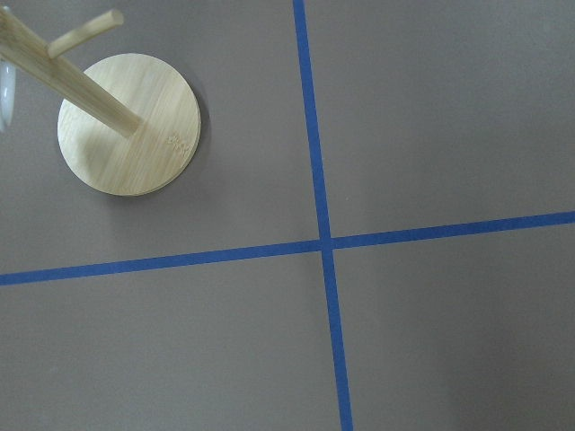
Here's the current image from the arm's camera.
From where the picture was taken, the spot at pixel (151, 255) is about 37 centimetres away.
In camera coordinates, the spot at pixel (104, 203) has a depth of 38 centimetres.
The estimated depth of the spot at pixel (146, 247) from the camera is 37 centimetres.
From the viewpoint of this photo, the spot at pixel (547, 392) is 35 centimetres away.
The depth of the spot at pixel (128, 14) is 39 centimetres.
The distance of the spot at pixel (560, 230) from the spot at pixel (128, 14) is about 43 centimetres.
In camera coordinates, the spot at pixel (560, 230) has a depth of 36 centimetres.
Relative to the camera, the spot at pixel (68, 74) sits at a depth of 26 centimetres.
